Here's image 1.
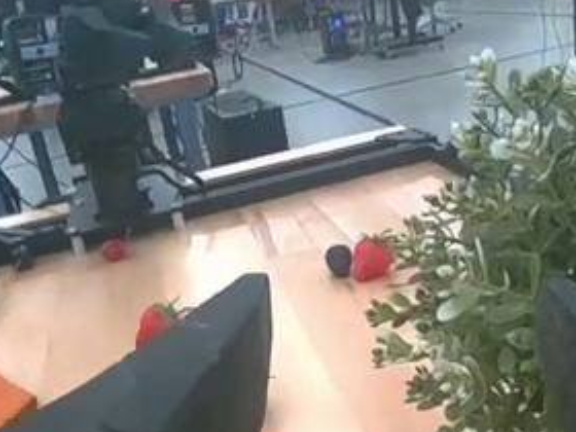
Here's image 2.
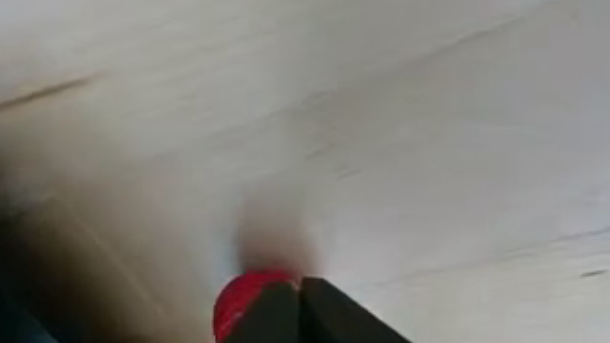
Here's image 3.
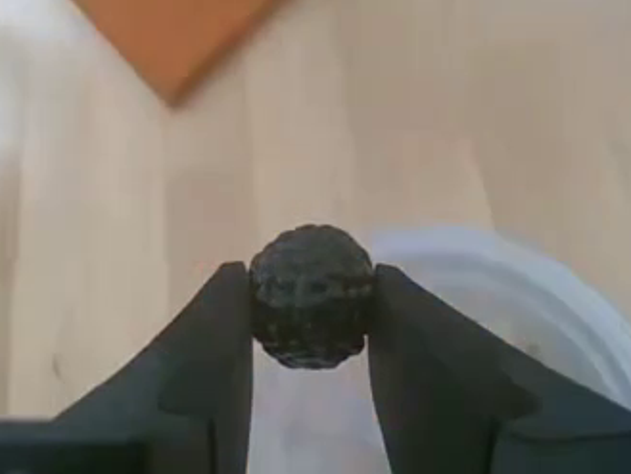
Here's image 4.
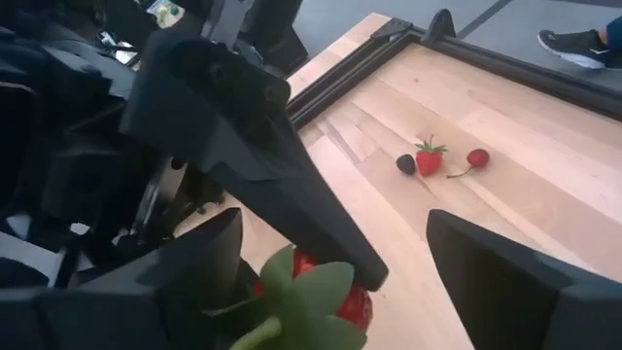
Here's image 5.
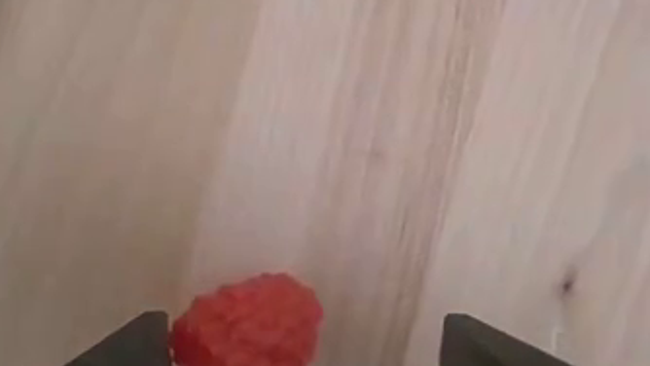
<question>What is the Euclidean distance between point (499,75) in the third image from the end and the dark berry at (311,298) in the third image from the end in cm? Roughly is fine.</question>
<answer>19 cm.</answer>
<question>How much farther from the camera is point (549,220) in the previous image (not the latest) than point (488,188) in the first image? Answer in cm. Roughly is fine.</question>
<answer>12 cm.</answer>
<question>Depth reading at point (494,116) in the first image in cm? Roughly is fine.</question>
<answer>20 cm.</answer>
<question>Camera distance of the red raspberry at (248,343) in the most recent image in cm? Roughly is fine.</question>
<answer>11 cm.</answer>
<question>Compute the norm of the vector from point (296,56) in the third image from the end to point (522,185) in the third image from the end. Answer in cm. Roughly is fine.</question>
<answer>12 cm.</answer>
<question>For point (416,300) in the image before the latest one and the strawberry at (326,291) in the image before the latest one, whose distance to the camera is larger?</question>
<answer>Point (416,300) in the image before the latest one.</answer>
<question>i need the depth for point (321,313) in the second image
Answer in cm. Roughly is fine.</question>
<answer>9 cm.</answer>
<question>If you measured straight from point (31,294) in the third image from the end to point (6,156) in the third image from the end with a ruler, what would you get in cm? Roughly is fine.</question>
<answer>9 cm.</answer>
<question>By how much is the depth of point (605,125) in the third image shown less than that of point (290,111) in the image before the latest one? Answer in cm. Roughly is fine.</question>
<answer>39 cm.</answer>
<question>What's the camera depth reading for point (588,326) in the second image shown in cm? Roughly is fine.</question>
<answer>14 cm.</answer>
